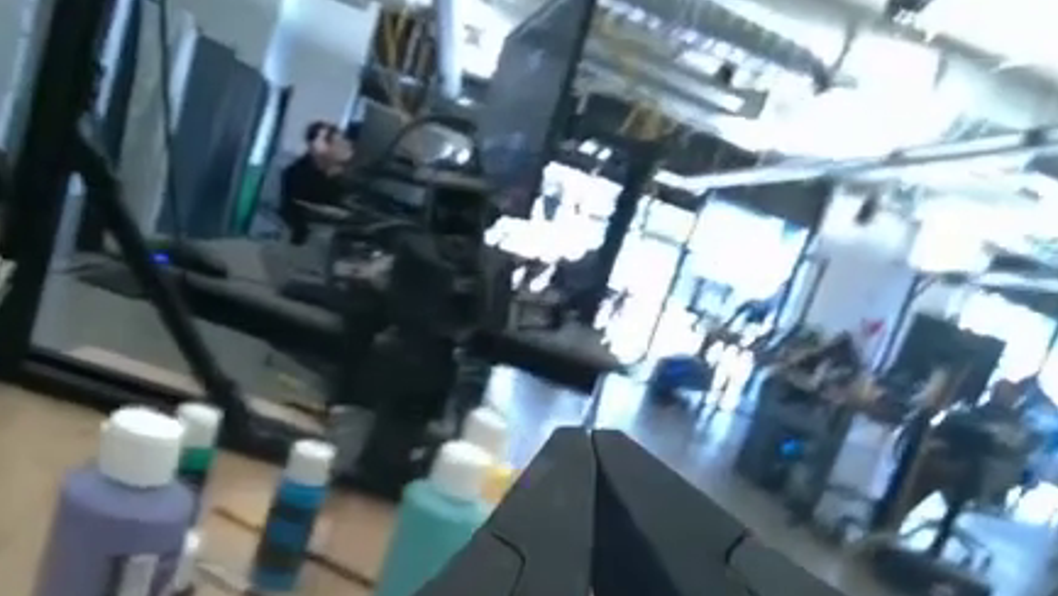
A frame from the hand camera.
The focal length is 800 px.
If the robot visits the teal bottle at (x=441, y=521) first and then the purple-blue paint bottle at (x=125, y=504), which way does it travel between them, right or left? Left.
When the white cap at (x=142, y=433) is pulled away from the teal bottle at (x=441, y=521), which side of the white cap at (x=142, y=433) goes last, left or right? Right.
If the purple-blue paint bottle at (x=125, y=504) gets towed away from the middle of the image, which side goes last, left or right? Right.
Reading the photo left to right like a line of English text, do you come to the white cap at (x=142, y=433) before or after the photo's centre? Before.
